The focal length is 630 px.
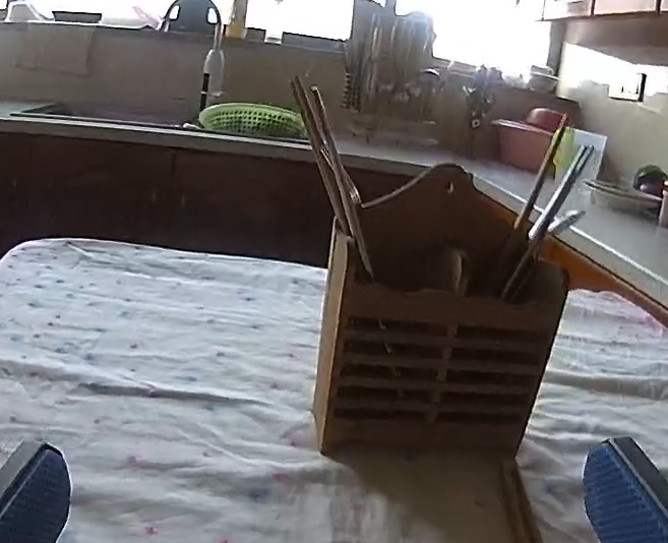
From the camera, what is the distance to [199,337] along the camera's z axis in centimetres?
52.2

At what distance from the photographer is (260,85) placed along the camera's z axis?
1.854 m

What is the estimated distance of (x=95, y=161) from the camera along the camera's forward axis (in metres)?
1.357

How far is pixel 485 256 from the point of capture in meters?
0.421

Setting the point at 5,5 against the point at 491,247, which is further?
the point at 5,5

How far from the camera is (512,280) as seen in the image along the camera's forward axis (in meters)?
0.409

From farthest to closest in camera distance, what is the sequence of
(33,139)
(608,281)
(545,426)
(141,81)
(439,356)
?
(141,81) → (33,139) → (608,281) → (545,426) → (439,356)

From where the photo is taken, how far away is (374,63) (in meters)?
1.713

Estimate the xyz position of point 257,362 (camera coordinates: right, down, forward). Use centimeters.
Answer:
(-6.1, 7.3, 49.4)

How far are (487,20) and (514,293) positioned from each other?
1941mm

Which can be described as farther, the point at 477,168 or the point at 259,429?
the point at 477,168

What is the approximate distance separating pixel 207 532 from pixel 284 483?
0.201 feet

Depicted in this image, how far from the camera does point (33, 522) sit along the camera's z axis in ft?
0.285

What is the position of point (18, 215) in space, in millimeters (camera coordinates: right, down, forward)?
(-757, -134, 1367)

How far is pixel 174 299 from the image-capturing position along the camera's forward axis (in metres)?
0.588

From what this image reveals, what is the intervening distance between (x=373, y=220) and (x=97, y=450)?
0.227 m

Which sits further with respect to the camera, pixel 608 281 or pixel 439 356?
pixel 608 281

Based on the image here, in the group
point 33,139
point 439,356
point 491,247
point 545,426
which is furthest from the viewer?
point 33,139

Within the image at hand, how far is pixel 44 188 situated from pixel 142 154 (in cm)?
25.8

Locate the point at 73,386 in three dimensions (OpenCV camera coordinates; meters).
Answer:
(-0.181, 0.081, 0.404)

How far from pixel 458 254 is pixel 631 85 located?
1651 mm

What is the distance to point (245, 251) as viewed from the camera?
1.473m

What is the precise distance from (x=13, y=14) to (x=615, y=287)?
1.907m
